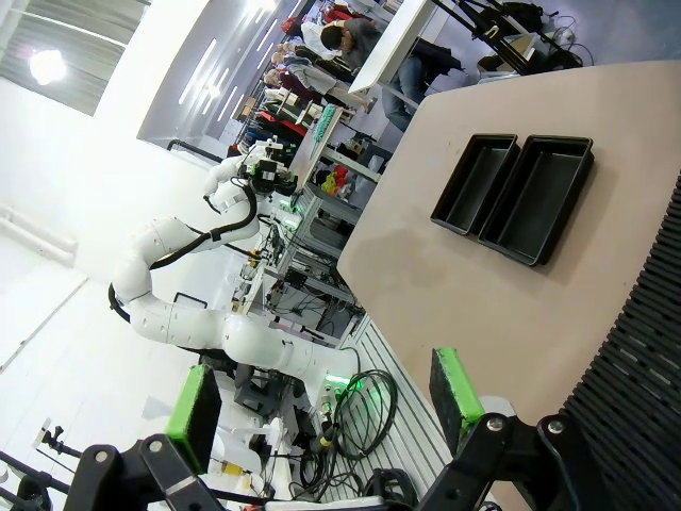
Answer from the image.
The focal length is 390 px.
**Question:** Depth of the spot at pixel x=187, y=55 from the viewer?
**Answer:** Approximately 4.05 m.

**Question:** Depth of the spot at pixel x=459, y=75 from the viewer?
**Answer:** Approximately 3.04 m.

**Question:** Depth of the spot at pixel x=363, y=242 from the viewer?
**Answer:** Approximately 1.05 m.

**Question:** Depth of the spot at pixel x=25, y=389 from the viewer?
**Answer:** Approximately 2.21 m.

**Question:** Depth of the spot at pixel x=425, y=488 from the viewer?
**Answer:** Approximately 0.66 m.

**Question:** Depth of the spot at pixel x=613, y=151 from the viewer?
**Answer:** Approximately 0.40 m.

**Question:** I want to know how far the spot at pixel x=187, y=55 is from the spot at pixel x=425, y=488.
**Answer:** Approximately 5.03 m.

